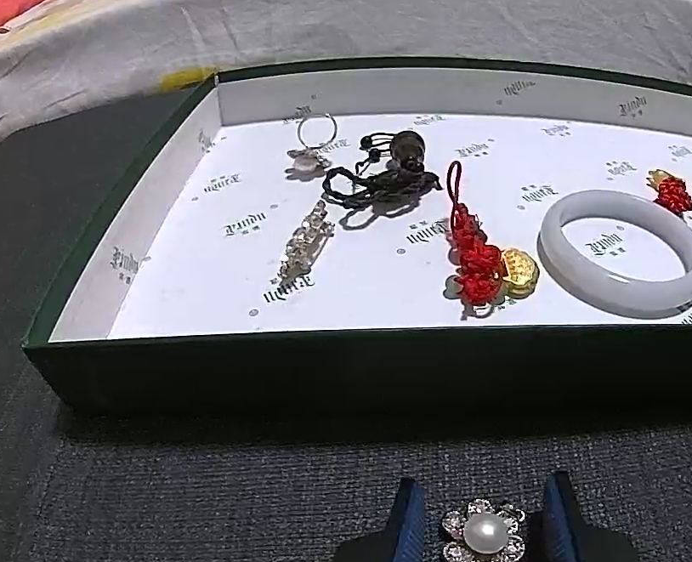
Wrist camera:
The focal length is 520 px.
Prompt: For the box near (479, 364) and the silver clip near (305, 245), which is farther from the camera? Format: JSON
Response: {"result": "silver clip"}

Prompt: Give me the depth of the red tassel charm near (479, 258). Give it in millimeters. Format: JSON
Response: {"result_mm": 175}

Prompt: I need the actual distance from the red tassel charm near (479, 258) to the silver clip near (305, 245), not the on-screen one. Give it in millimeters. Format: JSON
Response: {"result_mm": 64}

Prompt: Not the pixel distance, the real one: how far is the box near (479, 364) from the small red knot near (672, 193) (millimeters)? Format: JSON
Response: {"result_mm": 153}

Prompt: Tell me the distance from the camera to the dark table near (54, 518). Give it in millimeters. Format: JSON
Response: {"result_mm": 129}

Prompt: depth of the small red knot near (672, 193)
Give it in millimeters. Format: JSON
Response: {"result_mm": 203}

